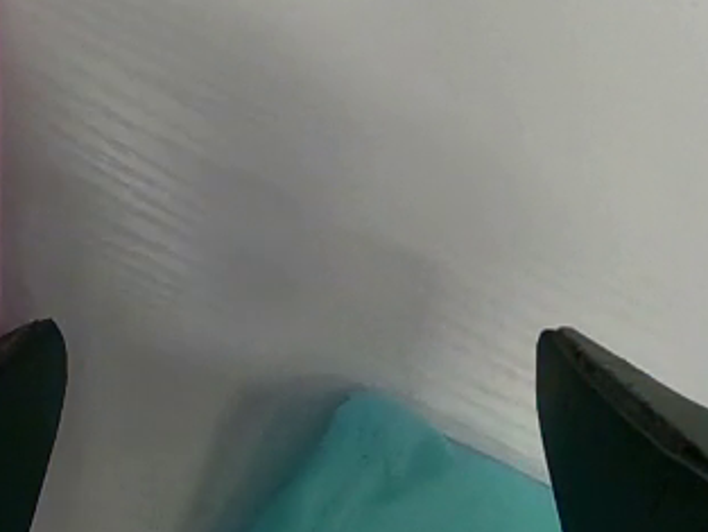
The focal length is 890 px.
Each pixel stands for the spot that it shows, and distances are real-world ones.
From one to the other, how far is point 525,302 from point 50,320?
10.3cm

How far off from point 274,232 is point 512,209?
54 millimetres

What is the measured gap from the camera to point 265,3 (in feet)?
0.558

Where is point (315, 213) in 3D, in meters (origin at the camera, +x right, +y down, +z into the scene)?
(-0.008, -0.011, 0.179)

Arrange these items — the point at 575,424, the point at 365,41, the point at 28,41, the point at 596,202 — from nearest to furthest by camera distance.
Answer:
the point at 575,424 < the point at 28,41 < the point at 365,41 < the point at 596,202

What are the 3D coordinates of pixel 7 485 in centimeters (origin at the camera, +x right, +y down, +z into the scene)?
(-4.8, 3.0, 12.4)

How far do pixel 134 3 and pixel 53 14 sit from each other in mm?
15

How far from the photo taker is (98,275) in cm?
16.5

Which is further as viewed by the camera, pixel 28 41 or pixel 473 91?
pixel 473 91

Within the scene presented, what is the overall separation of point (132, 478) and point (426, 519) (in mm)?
64

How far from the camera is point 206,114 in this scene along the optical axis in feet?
0.553

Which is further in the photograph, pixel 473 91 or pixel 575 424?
pixel 473 91

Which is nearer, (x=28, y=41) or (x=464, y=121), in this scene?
(x=28, y=41)

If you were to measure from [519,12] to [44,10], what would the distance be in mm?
98

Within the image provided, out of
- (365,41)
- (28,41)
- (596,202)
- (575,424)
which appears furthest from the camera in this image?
(596,202)

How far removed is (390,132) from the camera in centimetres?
18.3

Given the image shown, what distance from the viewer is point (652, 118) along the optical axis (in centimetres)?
20.8

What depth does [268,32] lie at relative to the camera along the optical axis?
17.1 cm

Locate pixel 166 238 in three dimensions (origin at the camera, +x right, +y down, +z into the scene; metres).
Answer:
(-0.035, -0.005, 0.169)

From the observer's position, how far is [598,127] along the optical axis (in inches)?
7.99

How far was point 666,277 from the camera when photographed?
0.707ft

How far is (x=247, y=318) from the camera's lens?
6.97 inches

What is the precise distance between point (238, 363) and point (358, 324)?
0.086 feet
